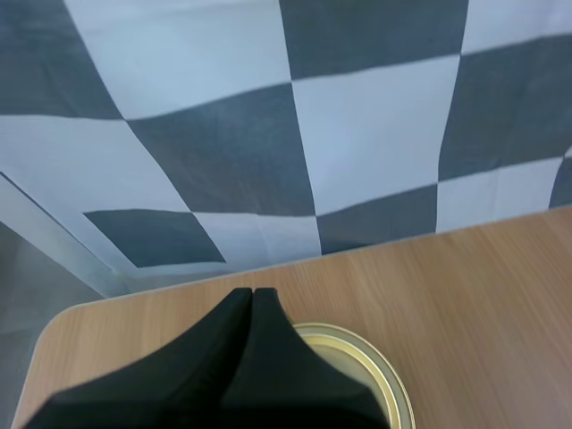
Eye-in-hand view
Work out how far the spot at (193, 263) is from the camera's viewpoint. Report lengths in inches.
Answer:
about 21.1 inches
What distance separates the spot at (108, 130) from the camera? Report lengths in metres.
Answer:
about 0.336 metres
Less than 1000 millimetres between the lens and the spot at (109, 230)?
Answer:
yes
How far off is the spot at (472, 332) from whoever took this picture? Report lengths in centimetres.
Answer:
about 37.0 centimetres
